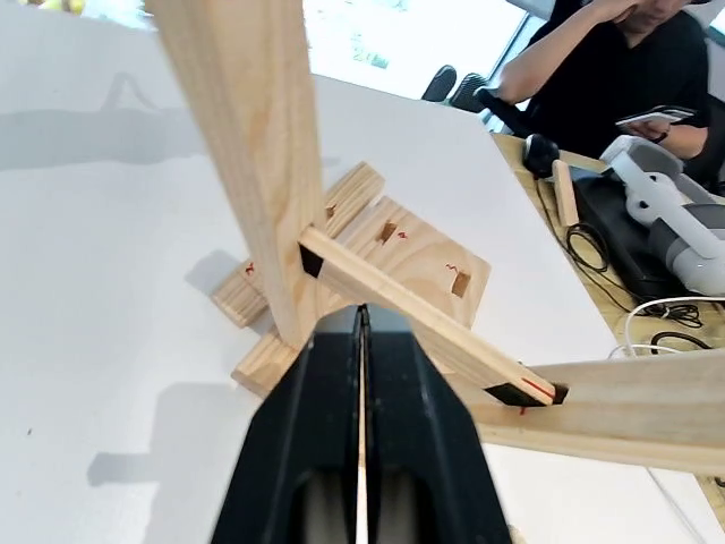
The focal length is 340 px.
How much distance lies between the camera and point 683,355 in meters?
0.123

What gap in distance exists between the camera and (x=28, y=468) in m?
0.175

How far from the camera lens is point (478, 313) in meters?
0.351

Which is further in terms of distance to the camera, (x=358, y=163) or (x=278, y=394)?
(x=358, y=163)

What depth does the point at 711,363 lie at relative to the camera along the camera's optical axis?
0.113 meters

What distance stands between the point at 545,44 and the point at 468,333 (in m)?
1.015

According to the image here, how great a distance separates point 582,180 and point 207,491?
673mm

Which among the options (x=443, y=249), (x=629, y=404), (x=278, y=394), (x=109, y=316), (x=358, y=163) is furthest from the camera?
(x=358, y=163)

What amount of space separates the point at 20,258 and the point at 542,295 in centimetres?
47.2

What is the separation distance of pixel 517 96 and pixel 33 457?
3.660ft

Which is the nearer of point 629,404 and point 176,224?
point 629,404

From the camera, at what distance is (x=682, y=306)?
0.492 metres

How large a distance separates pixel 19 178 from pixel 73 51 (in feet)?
0.614

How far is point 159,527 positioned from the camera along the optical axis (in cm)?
18.2

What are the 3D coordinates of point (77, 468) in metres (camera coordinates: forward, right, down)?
(0.182, -0.152, 0.095)

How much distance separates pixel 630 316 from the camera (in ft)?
1.423

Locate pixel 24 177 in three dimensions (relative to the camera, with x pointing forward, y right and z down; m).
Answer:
(0.256, -0.255, -0.086)

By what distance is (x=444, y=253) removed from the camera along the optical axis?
341 mm

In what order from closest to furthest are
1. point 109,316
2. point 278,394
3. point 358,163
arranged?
point 278,394 → point 109,316 → point 358,163

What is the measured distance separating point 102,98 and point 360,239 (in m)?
0.280

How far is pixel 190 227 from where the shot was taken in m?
0.285

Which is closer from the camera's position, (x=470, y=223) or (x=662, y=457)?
(x=662, y=457)

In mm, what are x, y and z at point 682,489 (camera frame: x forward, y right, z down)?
(325, 309, 190)
